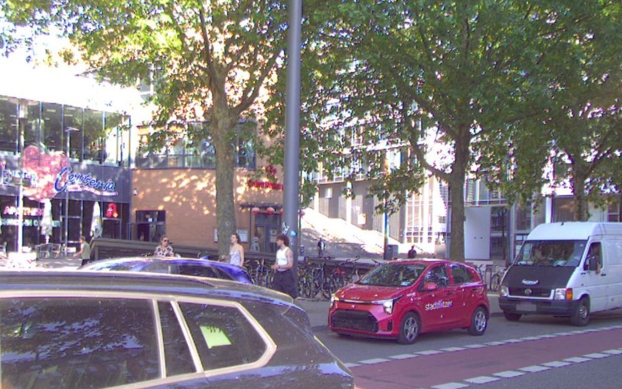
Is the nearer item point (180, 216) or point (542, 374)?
point (542, 374)

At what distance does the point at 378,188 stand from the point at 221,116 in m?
16.1

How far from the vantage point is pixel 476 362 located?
9.63m

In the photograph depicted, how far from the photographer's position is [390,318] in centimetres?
1150

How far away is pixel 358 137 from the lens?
31885 mm

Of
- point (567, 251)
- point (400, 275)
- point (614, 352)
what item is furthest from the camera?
point (567, 251)

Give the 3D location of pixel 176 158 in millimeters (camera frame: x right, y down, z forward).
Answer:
(-9329, -2382, 45209)

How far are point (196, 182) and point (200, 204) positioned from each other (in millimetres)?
1527

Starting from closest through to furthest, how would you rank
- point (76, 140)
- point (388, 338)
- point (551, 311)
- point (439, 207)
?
point (388, 338)
point (551, 311)
point (76, 140)
point (439, 207)

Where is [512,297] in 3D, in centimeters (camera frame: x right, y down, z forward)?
(483, 244, 1661)

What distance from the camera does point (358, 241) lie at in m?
67.0

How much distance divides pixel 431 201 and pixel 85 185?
137 ft

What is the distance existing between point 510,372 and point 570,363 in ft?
4.50

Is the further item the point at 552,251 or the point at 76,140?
the point at 76,140

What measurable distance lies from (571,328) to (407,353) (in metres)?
6.10

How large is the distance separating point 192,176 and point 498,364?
121ft

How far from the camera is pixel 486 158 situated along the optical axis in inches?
1433

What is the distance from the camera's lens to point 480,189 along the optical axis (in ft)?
244

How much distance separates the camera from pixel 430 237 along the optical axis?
252 feet

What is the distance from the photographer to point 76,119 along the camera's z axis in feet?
159

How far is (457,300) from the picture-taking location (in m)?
12.8

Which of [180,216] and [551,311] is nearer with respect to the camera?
[551,311]

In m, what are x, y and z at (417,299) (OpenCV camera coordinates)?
(1.87, 1.81, 11.92)
